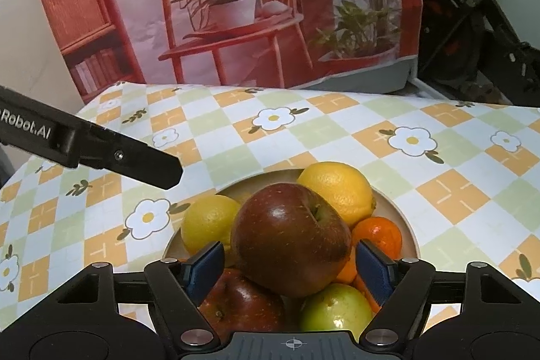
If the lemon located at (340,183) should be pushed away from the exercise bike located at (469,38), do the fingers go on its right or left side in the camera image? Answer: Right.
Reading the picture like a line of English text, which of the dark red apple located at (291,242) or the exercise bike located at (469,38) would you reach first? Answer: The dark red apple.
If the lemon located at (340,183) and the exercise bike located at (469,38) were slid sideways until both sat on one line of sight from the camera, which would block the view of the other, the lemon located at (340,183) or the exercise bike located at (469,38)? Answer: The lemon.
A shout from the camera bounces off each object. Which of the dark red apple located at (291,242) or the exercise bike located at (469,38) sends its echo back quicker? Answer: The dark red apple.
